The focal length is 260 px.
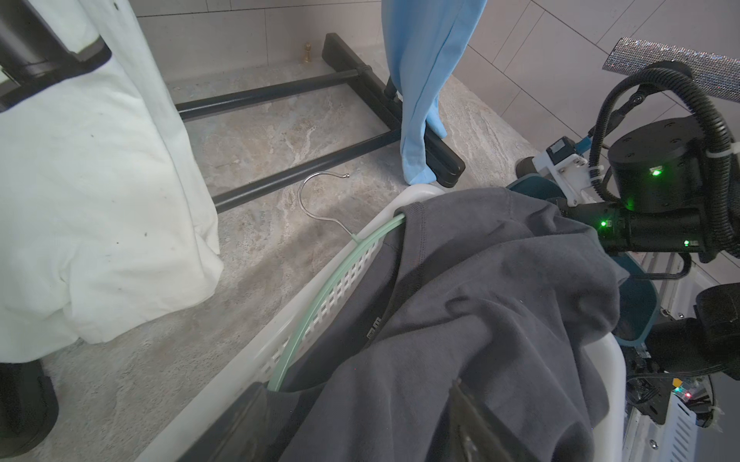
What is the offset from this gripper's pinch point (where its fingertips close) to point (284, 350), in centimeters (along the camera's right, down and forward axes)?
(-5.0, 1.7, 7.7)

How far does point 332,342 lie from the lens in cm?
21.6

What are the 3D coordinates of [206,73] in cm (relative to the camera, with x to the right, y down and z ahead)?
(-26.2, -27.2, 44.3)

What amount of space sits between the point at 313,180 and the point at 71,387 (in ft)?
1.021

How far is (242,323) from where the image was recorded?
10.64 inches

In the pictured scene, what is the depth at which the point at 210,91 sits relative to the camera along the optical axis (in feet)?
1.382

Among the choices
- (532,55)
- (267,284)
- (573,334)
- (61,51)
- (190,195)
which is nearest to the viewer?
(61,51)

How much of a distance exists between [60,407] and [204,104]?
1.173 feet

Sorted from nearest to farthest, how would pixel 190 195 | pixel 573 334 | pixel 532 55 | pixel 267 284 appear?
pixel 573 334 → pixel 190 195 → pixel 267 284 → pixel 532 55

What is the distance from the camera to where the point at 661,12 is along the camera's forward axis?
44.5 centimetres

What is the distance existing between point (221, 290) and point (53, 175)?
15.5 cm

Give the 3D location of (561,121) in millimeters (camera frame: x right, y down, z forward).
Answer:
(461, -258, 587)

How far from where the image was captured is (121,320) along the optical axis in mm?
238

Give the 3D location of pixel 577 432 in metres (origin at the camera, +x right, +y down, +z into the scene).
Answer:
(0.139, 0.113, 0.164)

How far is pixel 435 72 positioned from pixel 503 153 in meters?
0.347

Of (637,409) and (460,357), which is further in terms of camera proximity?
(637,409)

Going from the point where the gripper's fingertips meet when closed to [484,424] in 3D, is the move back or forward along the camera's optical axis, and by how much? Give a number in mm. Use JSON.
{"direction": "back", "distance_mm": 25}

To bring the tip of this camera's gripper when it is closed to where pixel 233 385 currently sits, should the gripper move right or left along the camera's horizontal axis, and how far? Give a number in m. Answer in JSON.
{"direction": "left", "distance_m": 0.079}

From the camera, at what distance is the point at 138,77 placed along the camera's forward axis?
0.202 metres

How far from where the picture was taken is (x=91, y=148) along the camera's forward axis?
0.659 ft

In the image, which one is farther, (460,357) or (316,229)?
(316,229)

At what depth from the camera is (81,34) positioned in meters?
0.159

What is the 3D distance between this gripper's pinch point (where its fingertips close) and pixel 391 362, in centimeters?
8.4

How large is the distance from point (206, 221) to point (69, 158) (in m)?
0.104

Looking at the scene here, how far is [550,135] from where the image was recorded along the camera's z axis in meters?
0.614

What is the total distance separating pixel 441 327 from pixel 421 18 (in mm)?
300

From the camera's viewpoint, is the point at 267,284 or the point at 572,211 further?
the point at 572,211
